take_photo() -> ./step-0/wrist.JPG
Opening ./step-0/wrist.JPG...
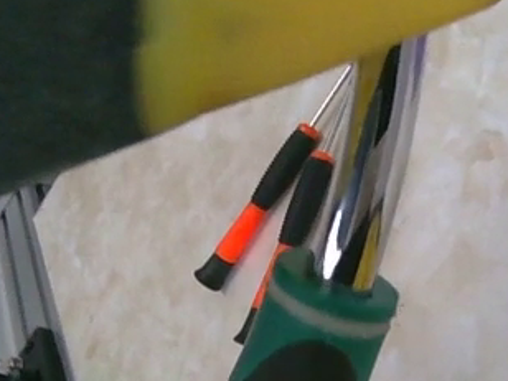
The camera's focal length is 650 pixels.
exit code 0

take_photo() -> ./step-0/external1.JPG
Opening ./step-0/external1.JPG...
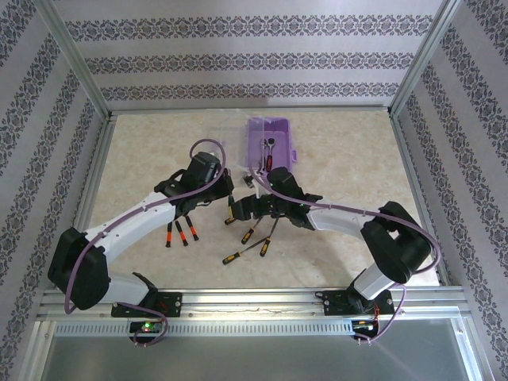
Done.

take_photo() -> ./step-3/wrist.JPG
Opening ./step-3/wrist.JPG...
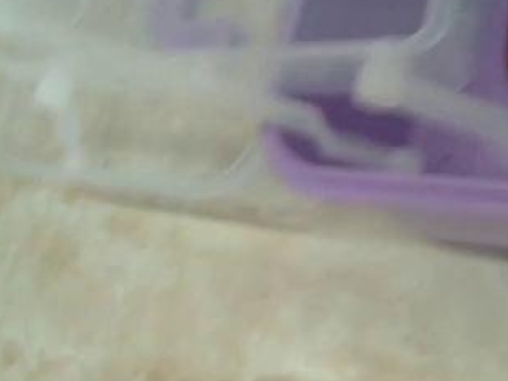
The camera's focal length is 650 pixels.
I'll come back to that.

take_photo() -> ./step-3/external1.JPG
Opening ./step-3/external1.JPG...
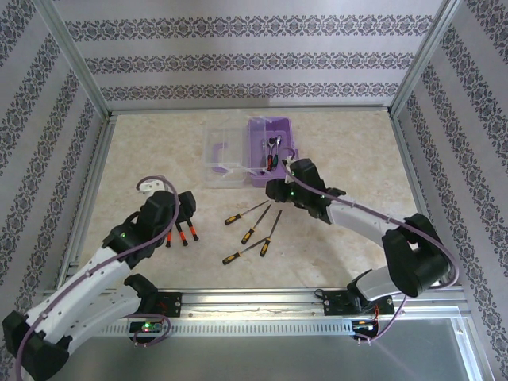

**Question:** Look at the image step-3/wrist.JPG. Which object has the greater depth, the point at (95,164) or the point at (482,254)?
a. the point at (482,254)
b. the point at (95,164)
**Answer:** b

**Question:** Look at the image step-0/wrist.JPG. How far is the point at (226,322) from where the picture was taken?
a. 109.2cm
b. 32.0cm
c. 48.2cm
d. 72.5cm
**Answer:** b

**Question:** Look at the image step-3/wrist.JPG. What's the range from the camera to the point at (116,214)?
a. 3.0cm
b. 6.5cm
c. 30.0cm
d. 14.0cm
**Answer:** c

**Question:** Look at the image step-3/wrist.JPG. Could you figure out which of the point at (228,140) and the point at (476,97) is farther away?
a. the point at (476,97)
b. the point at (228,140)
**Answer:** b

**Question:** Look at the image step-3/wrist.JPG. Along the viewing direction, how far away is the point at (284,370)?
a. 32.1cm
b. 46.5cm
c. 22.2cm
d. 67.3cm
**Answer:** c

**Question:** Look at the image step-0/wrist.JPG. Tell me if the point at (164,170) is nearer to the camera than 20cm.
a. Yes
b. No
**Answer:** b

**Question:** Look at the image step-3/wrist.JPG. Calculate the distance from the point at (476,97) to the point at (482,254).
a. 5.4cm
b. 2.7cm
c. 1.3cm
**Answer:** a

